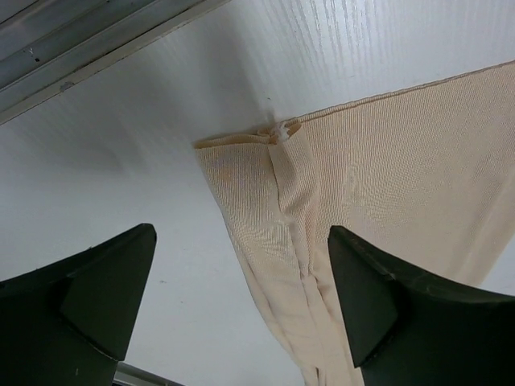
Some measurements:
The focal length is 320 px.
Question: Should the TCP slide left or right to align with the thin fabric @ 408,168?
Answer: right

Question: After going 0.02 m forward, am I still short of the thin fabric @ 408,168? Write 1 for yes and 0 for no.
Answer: 1

